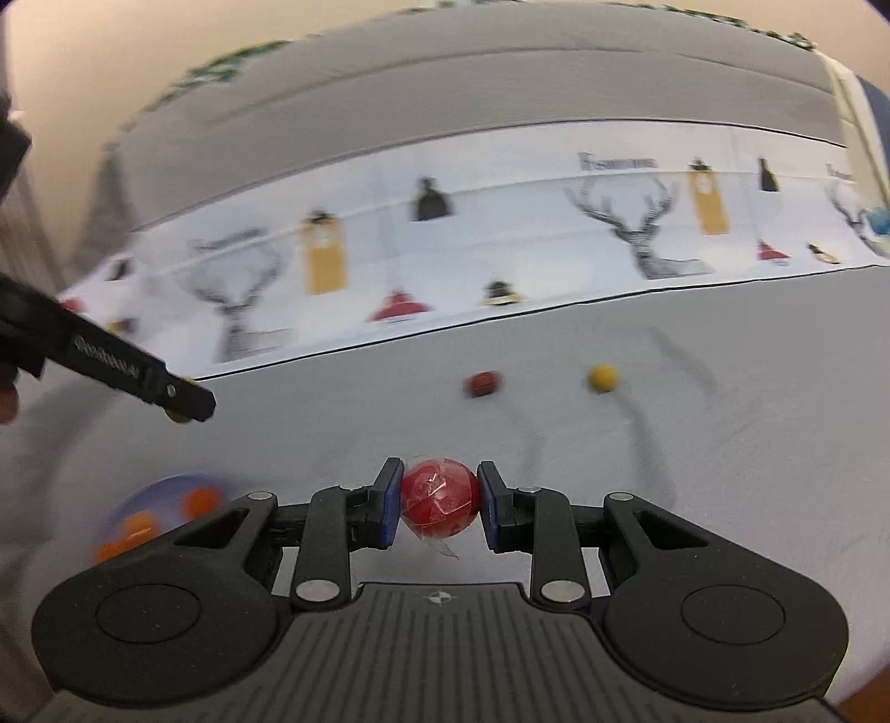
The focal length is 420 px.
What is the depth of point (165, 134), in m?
0.50
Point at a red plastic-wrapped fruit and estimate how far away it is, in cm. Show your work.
Location: (440, 493)
Endpoints: (440, 459), (440, 538)
Size in the image = 538 - 459 = 79 px
Real size ≈ 2.5 cm
Depth = focal length · real size / size in the image = 420 · 2.5 / 79 = 13.3 cm
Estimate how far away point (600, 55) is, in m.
0.48
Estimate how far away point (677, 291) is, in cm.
48.1
